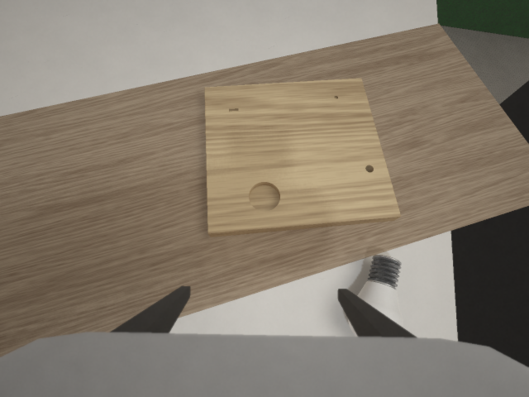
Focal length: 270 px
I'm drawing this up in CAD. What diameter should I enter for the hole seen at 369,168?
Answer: 0.01 m.
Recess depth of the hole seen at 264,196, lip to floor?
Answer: 0.01 m.
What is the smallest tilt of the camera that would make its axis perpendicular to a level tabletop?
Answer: 21 degrees.
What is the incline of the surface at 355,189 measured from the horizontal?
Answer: 0 degrees.
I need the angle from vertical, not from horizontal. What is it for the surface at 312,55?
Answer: 88 degrees.
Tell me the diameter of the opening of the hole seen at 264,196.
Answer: 0.03 m.
